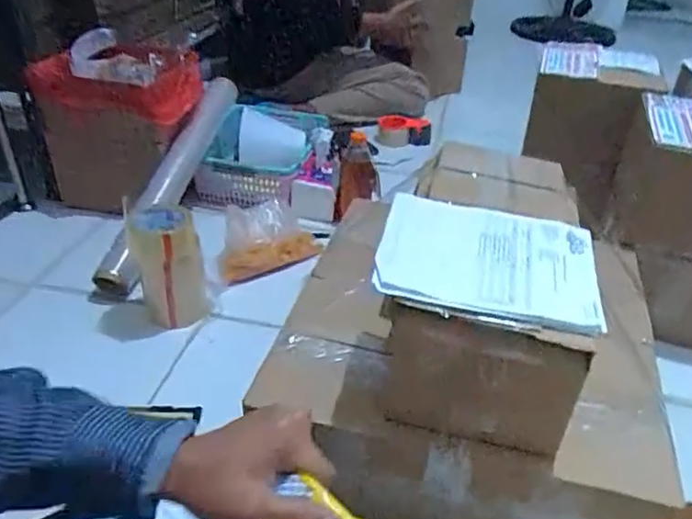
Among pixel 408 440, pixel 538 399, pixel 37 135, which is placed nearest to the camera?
pixel 538 399

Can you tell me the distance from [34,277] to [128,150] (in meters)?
0.311

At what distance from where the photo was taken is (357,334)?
0.712 meters

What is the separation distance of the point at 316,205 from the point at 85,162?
1.645 ft

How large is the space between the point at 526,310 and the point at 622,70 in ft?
2.678

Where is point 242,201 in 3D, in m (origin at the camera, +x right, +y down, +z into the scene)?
(-0.228, -0.128, 1.297)

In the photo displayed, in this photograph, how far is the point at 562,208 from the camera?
2.352 feet

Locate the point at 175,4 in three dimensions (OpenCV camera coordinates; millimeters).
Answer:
(-600, -906, 2088)

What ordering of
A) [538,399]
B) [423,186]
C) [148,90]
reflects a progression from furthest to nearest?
1. [148,90]
2. [423,186]
3. [538,399]

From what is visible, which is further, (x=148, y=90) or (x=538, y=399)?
(x=148, y=90)

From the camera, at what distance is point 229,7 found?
2.152m

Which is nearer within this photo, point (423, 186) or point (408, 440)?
point (408, 440)

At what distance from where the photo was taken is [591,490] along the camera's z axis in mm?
562

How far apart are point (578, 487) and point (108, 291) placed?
2.677 feet

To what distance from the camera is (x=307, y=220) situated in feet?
4.032

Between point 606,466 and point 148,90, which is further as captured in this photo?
point 148,90

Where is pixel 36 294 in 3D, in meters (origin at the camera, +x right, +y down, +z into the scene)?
(-0.548, 0.062, 1.062)

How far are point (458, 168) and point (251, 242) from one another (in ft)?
1.625

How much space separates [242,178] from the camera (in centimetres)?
125.0

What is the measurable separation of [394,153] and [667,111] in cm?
77.2

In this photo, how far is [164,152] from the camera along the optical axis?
1191 mm

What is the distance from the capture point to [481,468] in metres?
0.589

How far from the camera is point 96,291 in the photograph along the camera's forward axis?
104.3 cm
